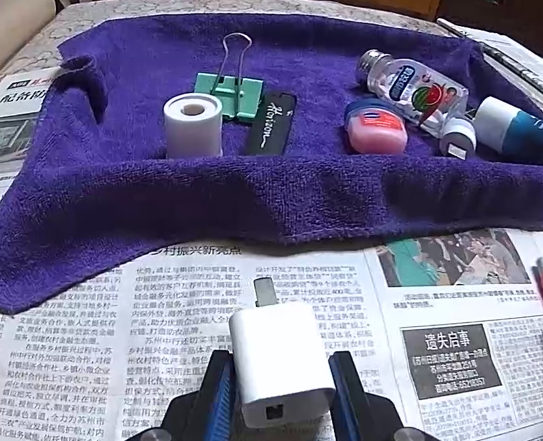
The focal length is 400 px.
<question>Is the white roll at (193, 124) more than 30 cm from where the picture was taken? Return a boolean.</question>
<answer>false</answer>
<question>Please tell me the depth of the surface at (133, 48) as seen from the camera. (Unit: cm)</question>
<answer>The depth is 27.5 cm.</answer>
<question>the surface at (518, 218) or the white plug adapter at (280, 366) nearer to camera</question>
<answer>Pretty sure it's the white plug adapter at (280, 366).</answer>
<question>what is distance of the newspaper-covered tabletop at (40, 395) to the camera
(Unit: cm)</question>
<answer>About 11.5 cm from the camera.</answer>
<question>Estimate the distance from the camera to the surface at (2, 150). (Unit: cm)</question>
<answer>It's about 20.9 cm away.</answer>
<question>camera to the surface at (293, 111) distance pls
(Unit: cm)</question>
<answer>I'd estimate 23.5 cm.</answer>
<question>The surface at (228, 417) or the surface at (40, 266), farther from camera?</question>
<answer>The surface at (40, 266) is the farther one.</answer>
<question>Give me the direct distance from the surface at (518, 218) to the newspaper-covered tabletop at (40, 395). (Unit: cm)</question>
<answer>About 24.9 cm.</answer>
